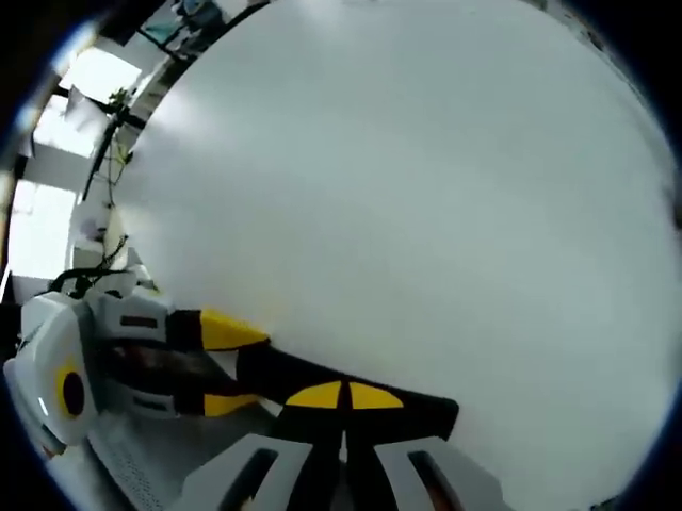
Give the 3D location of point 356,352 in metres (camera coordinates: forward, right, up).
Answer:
(0.136, 0.008, -0.050)

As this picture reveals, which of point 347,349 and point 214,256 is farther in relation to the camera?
point 214,256

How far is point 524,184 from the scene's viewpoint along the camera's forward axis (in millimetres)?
109

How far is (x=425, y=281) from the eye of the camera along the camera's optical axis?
5.01 inches

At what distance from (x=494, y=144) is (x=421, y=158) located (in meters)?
0.061

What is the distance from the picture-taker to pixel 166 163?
0.232 metres

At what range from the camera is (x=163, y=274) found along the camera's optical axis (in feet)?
0.666

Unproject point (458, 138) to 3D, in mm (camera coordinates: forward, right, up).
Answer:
(124, 82, 96)

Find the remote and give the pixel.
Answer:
(421, 413)

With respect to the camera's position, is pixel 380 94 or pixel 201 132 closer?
pixel 380 94

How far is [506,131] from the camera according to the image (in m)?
0.112

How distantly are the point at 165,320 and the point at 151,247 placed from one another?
0.657ft

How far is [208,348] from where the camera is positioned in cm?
11.5

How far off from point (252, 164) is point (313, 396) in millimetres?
187

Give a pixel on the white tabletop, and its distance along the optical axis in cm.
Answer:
(426,192), 13.0 cm

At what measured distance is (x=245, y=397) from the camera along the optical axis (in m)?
0.135

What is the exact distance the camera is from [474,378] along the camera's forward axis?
113 millimetres

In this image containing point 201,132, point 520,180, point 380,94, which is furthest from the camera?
point 201,132

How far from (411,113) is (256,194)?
0.140m
